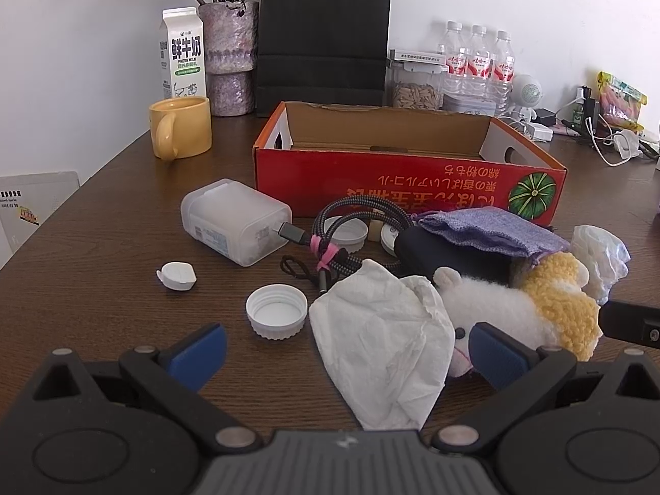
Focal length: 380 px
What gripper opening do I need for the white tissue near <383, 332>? 7.5 centimetres
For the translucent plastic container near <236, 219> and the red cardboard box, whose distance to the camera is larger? the red cardboard box
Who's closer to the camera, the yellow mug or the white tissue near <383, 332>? the white tissue
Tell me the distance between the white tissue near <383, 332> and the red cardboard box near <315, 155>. 18.9 centimetres
